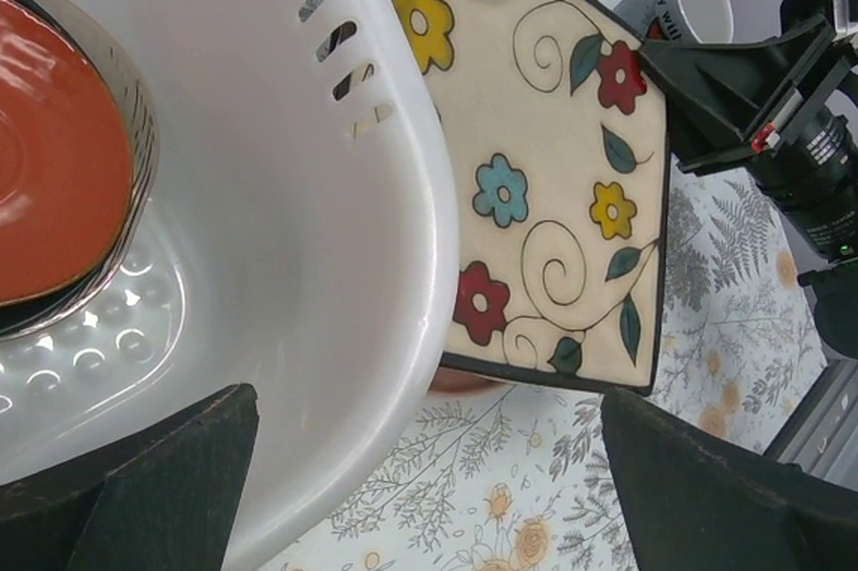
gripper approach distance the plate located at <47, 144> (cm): 11.2
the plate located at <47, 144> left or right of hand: left
